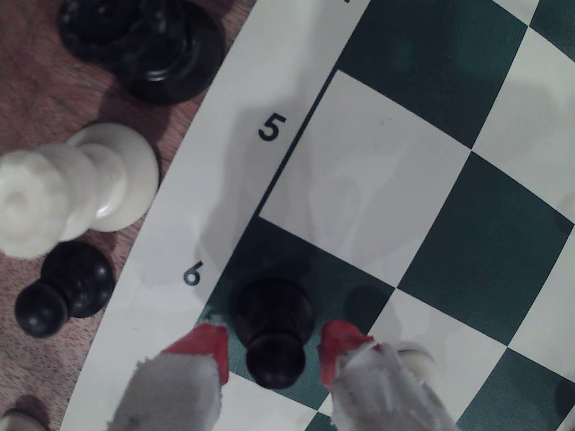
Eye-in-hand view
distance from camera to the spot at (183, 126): 11.9 centimeters
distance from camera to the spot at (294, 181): 12.1 centimeters
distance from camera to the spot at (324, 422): 13.2 centimeters
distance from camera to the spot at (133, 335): 12.6 centimeters
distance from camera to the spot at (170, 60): 9.3 centimeters
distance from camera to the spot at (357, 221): 12.3 centimeters
